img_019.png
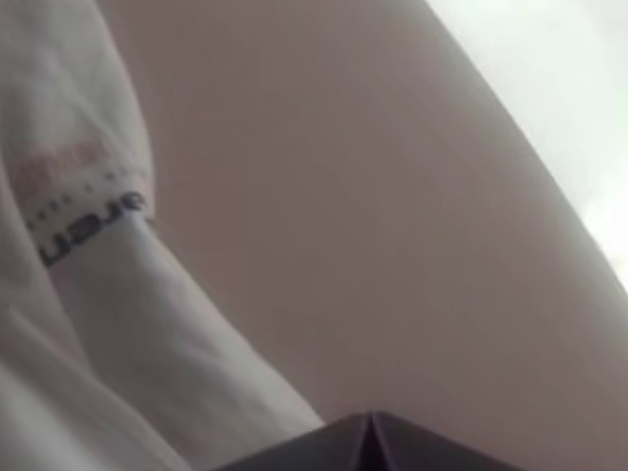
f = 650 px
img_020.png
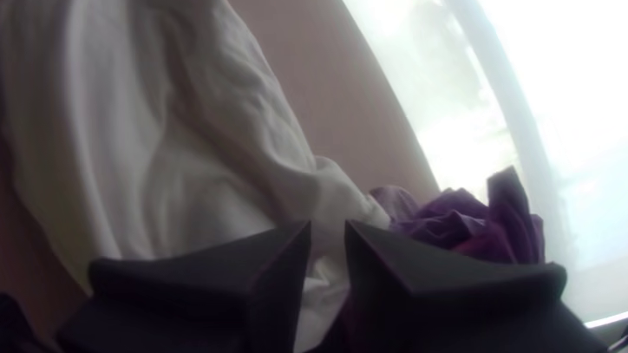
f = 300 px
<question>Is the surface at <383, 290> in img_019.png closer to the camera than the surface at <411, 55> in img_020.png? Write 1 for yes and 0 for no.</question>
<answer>1</answer>
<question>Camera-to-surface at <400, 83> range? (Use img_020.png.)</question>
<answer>19.3 in</answer>
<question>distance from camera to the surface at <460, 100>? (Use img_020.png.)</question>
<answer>21.3 in</answer>
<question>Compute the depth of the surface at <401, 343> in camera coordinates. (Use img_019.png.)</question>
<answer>11.0 in</answer>
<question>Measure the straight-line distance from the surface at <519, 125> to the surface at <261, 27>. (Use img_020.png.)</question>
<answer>20.4 in</answer>
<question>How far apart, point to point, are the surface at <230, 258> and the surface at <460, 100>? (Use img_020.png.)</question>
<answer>23.6 in</answer>
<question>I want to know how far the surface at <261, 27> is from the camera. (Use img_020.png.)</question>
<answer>11.6 in</answer>
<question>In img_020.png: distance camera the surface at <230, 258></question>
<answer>2.3 in</answer>
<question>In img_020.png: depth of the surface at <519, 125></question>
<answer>19.5 in</answer>
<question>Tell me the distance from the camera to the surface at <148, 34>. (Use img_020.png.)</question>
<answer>6.0 in</answer>
